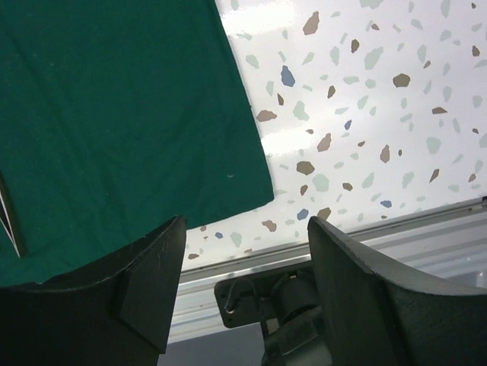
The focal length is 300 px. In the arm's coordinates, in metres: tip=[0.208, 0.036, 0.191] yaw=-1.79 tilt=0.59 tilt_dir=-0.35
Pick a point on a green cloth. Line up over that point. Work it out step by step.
Green cloth: at (129, 131)
Going straight down, the gripper lands at: (233, 155)
Offset right in the picture ~ -0.105 m
Offset up in the picture ~ 0.027 m
Picture right, in the arm's axes = (cos(yaw), sin(yaw)) = (cos(-1.79), sin(-1.79)) = (-0.217, -0.976)
Picture up, in the arm's axes = (-sin(yaw), cos(yaw)) = (0.976, -0.217)
Move = offset right * picture right + offset up * picture up = -0.105 * (-0.217, -0.976) + 0.027 * (0.976, -0.217) = (0.049, 0.097) m
Target = tip + move = (0.208, 0.036) + (0.049, 0.097) = (0.257, 0.133) m
Distance to move = sqrt(0.049**2 + 0.097**2) = 0.109 m
Lined up before moving (within 0.02 m)? 0.109 >= 0.02, so no
